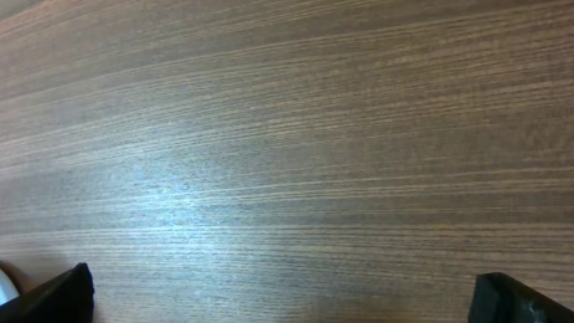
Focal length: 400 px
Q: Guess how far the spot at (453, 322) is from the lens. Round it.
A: 22 cm.
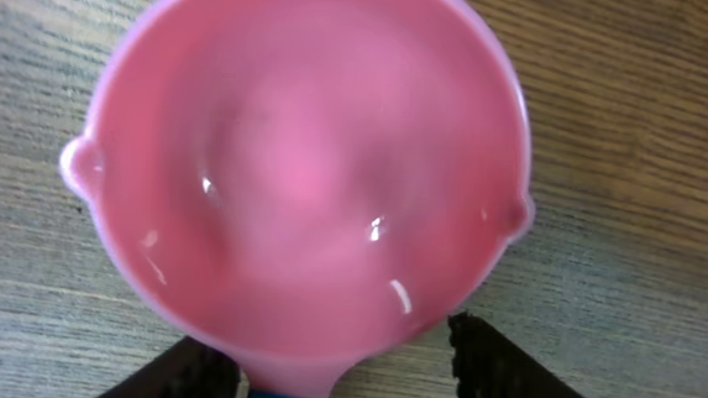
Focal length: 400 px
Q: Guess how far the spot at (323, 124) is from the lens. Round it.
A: 10 cm.
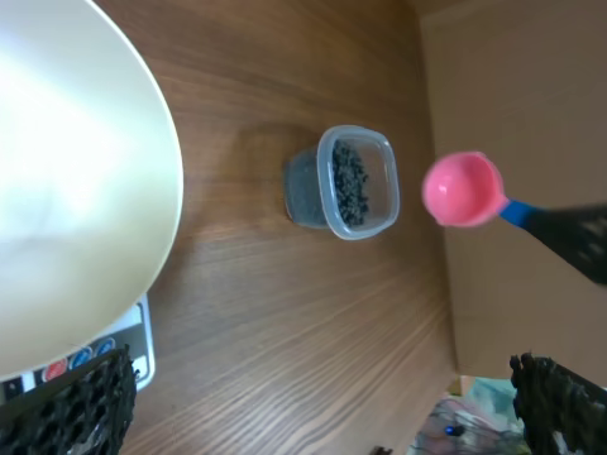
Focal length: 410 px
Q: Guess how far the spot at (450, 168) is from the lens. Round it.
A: 40 cm.
